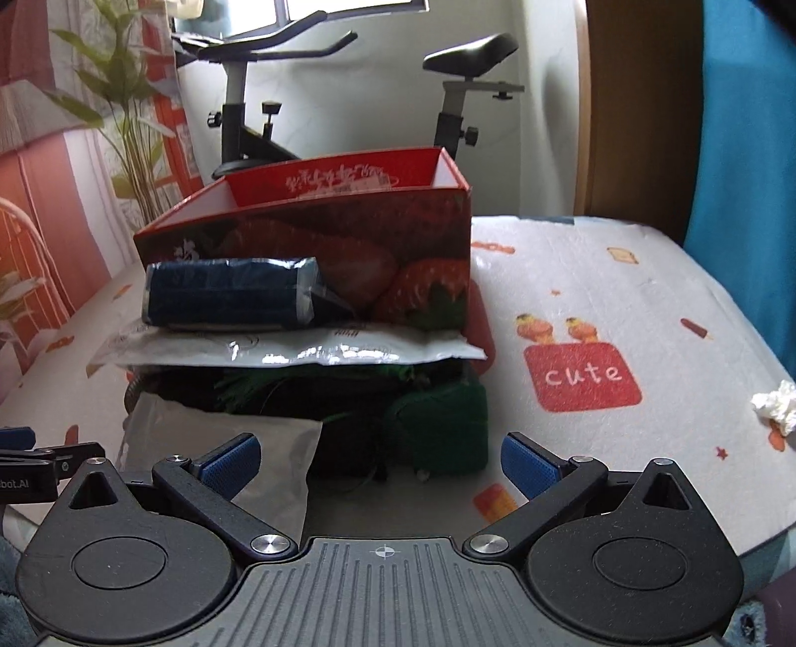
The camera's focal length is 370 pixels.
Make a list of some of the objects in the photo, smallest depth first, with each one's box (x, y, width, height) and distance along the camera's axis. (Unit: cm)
1. dark blue package: [142, 258, 208, 72]; 22.4 cm
2. white plastic bag: [87, 320, 399, 56]; 22.7 cm
3. red cardboard box: [134, 148, 337, 181]; 27.3 cm
4. exercise bike: [172, 10, 352, 169]; 87.3 cm

